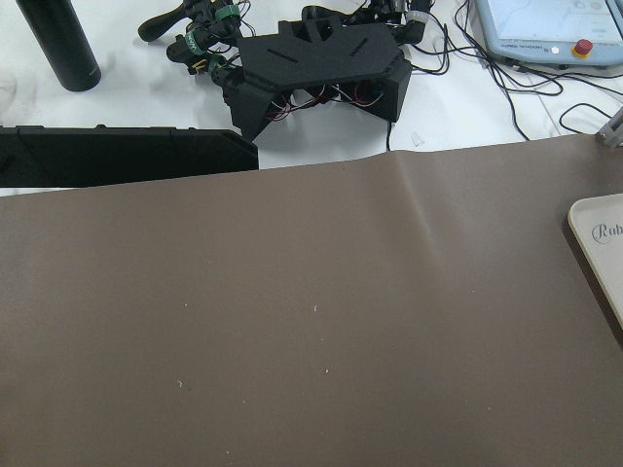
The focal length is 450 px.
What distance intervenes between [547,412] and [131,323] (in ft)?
1.506

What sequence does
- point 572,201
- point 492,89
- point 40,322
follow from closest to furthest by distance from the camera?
point 40,322 → point 572,201 → point 492,89

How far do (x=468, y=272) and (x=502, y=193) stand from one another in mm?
136

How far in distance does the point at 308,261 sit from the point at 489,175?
284 millimetres

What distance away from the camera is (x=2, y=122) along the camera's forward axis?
74.0 cm

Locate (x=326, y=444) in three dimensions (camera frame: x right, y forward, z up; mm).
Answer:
(15, 454, -209)

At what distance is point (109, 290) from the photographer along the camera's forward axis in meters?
0.514

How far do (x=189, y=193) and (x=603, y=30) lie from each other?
2.906 ft

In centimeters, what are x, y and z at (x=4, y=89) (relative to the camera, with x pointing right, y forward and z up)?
(-52.8, 77.2, 25.1)

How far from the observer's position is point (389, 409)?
1.553ft

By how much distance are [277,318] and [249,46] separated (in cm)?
42.0

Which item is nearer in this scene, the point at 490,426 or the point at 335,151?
the point at 490,426

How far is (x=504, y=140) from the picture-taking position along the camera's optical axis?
0.794m

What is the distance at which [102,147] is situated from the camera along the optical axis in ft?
1.888

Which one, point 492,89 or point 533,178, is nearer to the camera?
point 533,178

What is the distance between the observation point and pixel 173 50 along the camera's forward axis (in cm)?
75.2

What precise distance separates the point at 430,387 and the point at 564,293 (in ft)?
0.690

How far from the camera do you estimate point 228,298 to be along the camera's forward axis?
0.519 meters

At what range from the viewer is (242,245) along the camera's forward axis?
1.806 ft

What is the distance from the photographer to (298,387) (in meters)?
0.478

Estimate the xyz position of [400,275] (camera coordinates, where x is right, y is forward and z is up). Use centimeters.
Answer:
(10.7, 54.6, -4.8)

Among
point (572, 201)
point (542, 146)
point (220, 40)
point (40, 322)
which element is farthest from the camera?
point (220, 40)

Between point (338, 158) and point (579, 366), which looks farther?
point (338, 158)
